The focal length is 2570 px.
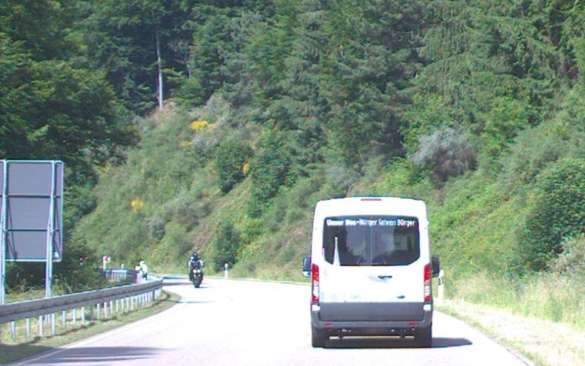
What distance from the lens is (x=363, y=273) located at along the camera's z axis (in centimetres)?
4101

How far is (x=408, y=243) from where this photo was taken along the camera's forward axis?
41.1 m

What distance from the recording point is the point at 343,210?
135 ft

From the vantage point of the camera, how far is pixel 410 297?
40.9 metres

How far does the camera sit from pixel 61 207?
57879mm

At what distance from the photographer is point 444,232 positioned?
135 feet
